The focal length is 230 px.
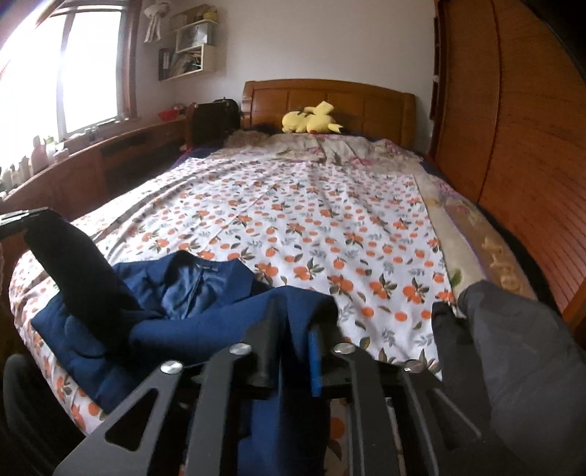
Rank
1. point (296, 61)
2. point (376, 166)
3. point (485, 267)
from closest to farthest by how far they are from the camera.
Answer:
point (485, 267), point (376, 166), point (296, 61)

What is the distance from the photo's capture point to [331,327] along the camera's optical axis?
0.313ft

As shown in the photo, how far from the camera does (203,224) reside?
55.2cm

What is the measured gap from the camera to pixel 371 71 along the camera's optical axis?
4.436ft

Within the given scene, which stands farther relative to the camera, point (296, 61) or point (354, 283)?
point (296, 61)

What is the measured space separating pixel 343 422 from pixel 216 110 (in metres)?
1.76

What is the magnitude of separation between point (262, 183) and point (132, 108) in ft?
5.75

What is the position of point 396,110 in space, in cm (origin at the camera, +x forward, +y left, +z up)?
(143.1, -83.9, 112.9)

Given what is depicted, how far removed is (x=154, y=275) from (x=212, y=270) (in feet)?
0.36

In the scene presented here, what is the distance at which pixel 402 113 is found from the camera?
1427 mm

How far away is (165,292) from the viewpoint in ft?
1.10

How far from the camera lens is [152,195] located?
26.26 inches

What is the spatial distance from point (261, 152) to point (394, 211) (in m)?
0.91

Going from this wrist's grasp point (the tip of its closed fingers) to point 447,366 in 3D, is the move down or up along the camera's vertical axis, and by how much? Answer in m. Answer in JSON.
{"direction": "down", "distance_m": 0.113}

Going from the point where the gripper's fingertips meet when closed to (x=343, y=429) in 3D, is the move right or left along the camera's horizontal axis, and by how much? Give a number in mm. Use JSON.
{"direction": "right", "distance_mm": 52}

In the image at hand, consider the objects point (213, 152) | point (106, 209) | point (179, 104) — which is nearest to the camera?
point (106, 209)

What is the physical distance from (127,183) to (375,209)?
1538mm

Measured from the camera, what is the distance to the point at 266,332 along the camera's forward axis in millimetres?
87

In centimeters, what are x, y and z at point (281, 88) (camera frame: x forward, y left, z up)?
(156.3, 9.9, 136.6)

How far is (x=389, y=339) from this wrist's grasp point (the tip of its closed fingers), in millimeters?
229

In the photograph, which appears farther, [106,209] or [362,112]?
[362,112]

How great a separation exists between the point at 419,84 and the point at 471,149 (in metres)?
1.06

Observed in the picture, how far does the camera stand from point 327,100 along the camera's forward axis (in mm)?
1522

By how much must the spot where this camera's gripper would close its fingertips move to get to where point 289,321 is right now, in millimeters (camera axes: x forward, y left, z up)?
(-26, 3, 2)

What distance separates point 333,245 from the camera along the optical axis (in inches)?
18.89

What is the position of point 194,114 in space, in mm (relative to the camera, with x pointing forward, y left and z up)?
(1115, 607, 831)
